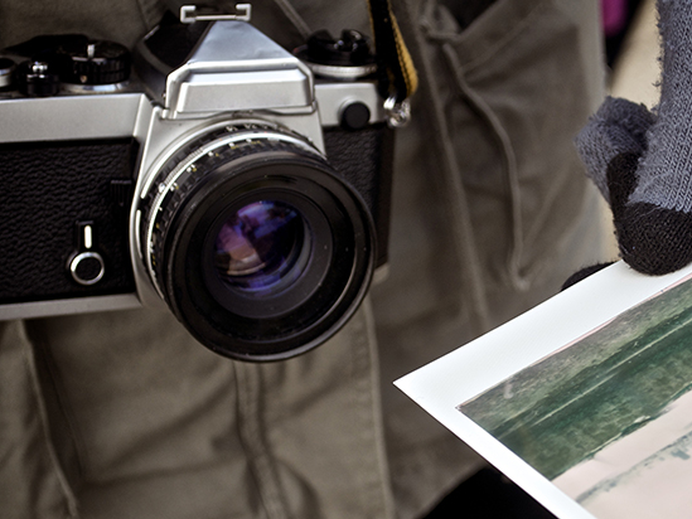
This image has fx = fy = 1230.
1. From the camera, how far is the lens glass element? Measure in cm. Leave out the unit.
35.9
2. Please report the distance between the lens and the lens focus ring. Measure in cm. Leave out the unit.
35.7
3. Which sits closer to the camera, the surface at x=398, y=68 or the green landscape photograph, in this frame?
green landscape photograph
